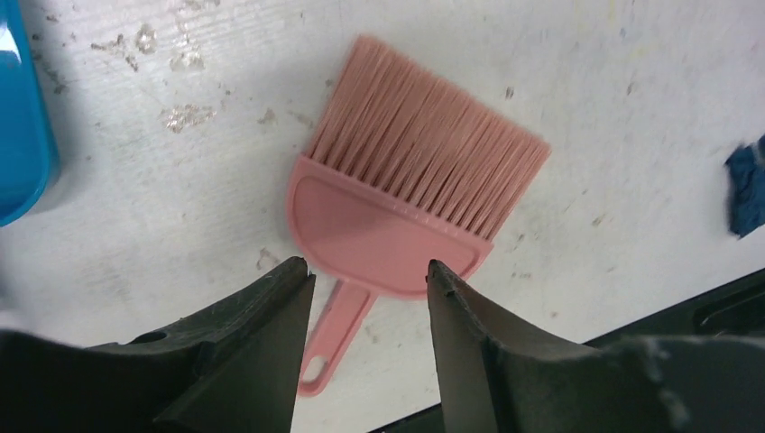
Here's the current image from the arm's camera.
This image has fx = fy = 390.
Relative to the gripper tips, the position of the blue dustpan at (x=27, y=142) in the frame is higher.
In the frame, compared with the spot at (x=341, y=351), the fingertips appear higher.
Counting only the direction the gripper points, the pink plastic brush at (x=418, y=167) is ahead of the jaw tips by 72 mm.
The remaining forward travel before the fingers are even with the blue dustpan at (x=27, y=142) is 43 mm.
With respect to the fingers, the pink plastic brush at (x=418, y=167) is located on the right.
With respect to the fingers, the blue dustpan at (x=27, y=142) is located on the left.
